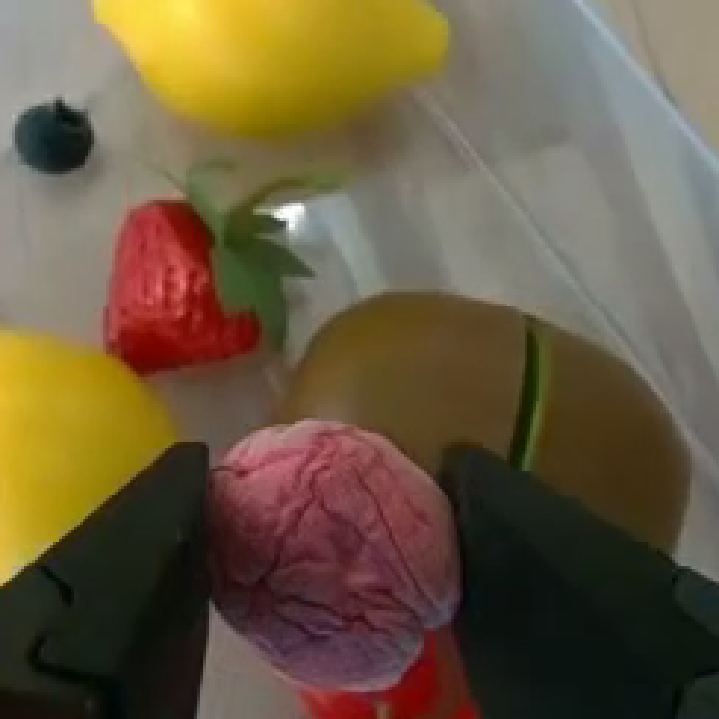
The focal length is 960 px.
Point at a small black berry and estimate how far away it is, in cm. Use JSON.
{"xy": [54, 137], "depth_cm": 18.5}
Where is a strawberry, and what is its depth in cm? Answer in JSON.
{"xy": [204, 260], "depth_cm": 15.9}
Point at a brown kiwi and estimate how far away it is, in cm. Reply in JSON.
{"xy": [434, 366], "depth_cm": 13.7}
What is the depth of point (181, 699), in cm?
8.3
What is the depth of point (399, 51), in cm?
16.5
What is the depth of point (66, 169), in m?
0.189
